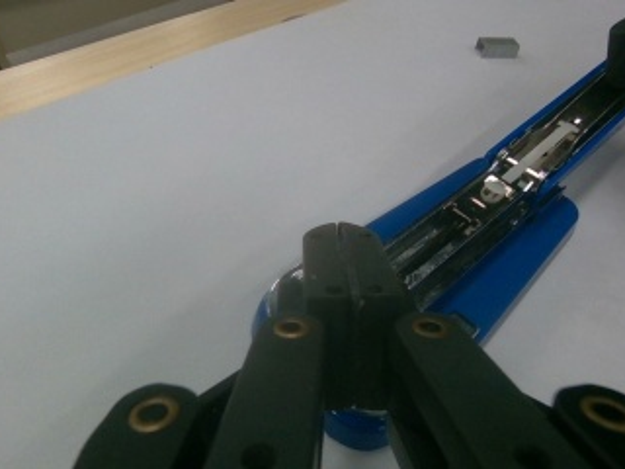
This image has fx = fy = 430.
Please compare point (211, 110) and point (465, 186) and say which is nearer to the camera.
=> point (465, 186)
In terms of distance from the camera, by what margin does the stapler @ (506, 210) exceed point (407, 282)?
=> 1.7 in
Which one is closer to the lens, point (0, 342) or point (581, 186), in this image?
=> point (0, 342)
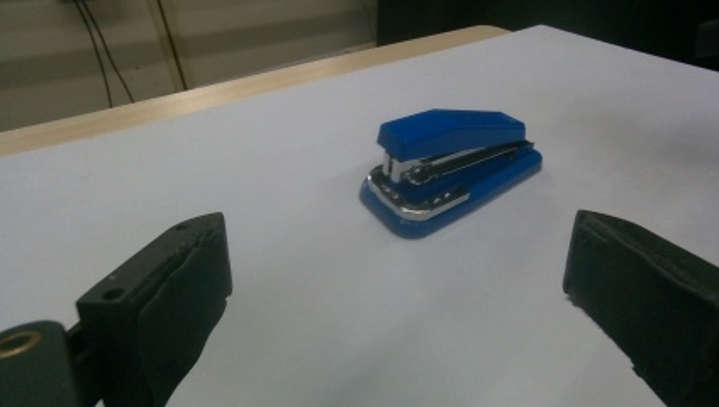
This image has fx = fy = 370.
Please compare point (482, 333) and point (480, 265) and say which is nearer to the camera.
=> point (482, 333)
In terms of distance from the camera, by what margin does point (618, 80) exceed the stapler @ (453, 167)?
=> 6.6 in
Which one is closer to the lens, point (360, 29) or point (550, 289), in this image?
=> point (550, 289)
